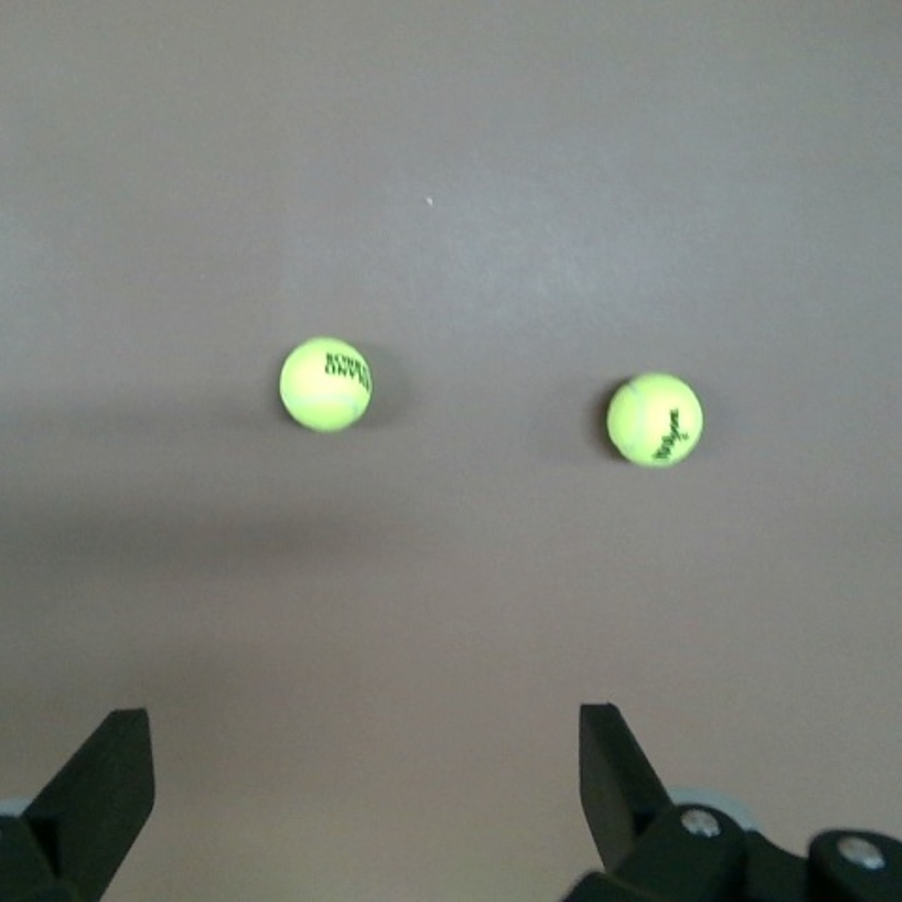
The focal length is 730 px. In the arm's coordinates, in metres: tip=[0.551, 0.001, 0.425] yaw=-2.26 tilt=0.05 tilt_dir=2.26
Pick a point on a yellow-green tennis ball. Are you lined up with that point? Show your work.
Yellow-green tennis ball: pixel (324, 376)
Spot straight below the gripper: (400, 441)
Error right in the picture ≈ -0.051 m
Error up in the picture ≈ 0.055 m
Picture right, in the arm's axes = (cos(yaw), sin(yaw)) = (cos(-2.26), sin(-2.26)) = (-0.636, -0.772)
Picture up, in the arm's axes = (-sin(yaw), cos(yaw)) = (0.772, -0.636)
Move = error right * picture right + error up * picture up = -0.051 * (-0.636, -0.772) + 0.055 * (0.772, -0.636) = (0.075, 0.004) m
New position = tip + move = (0.551, 0.001) + (0.075, 0.004) = (0.626, 0.005) m
Length of the move = sqrt(0.075^2 + 0.004^2) = 0.075 m
Lined up (within 0.02 m)? 0.075 >= 0.02, so no
